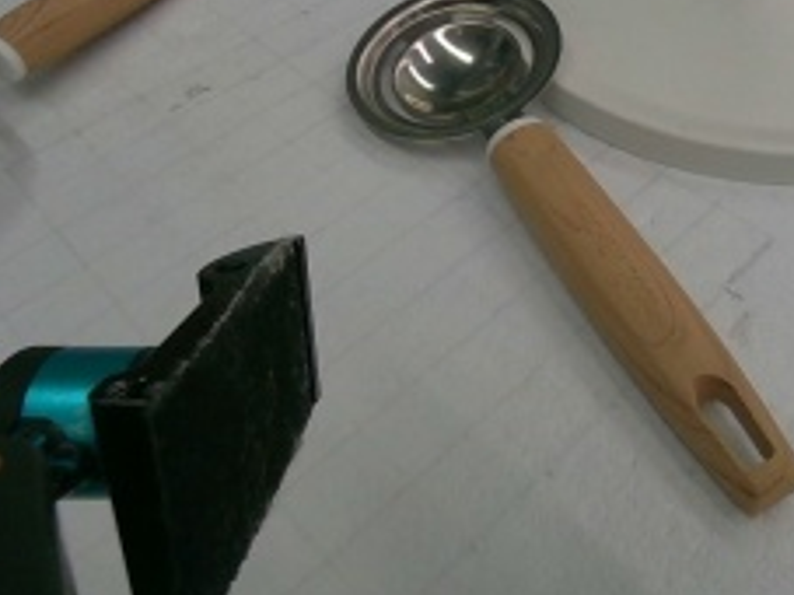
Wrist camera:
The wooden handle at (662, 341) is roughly 2.2 centimetres across.
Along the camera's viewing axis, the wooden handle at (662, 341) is 17.8 centimetres out.
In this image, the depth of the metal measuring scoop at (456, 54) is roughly 25.7 centimetres.
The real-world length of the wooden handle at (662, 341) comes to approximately 11.9 centimetres.
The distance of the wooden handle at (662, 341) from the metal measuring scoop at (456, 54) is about 12.9 centimetres.
